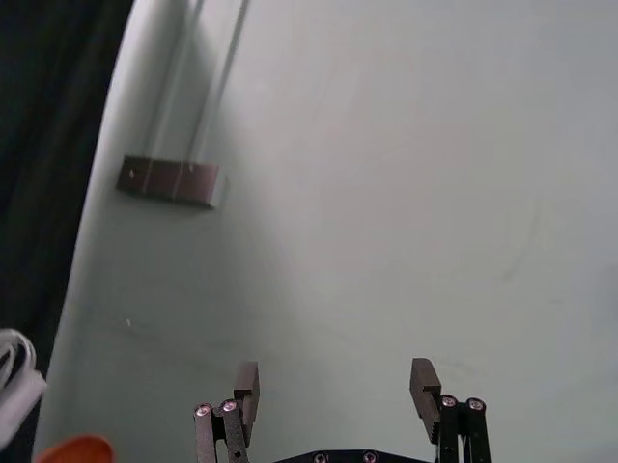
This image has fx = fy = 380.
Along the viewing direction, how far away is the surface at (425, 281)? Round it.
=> around 0.69m
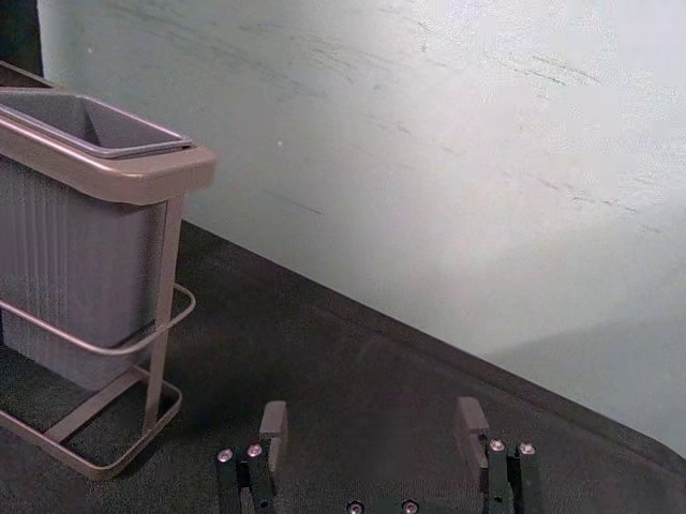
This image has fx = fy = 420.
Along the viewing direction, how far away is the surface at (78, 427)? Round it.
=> around 0.22m
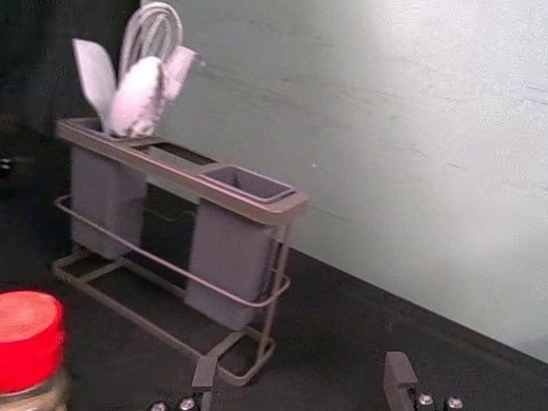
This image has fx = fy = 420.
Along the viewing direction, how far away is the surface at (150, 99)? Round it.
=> around 0.34m
